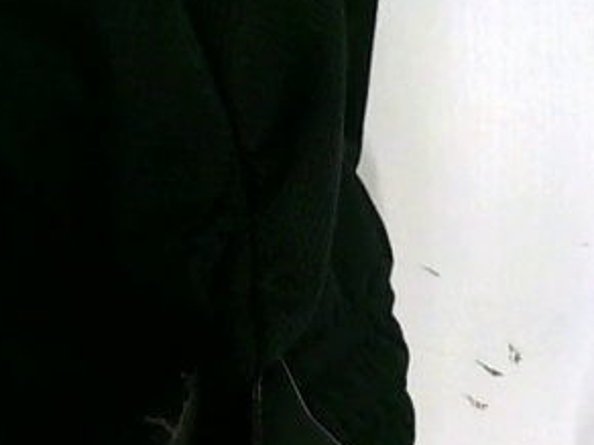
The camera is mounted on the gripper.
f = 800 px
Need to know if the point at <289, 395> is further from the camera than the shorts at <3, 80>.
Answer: no
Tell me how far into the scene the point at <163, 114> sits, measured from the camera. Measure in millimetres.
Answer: about 151 millimetres
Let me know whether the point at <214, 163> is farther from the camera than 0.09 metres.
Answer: yes
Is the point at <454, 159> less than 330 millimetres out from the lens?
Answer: yes
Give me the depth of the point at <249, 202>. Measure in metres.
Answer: about 0.159 metres
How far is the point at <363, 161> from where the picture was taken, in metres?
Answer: about 0.228 metres
